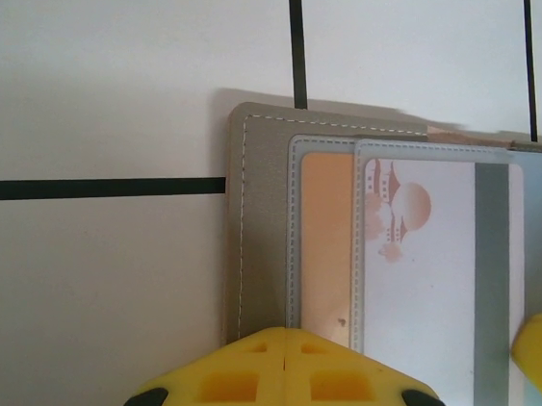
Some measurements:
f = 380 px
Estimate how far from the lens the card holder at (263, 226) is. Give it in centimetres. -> 9.1
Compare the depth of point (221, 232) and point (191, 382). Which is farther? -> point (221, 232)
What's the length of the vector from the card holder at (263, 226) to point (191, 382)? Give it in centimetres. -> 3.8
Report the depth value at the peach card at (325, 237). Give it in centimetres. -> 9.5
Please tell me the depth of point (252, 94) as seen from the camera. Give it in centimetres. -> 9.9
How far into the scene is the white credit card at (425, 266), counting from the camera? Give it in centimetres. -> 10.5
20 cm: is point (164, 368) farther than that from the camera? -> nope
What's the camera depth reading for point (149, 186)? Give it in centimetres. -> 8.8
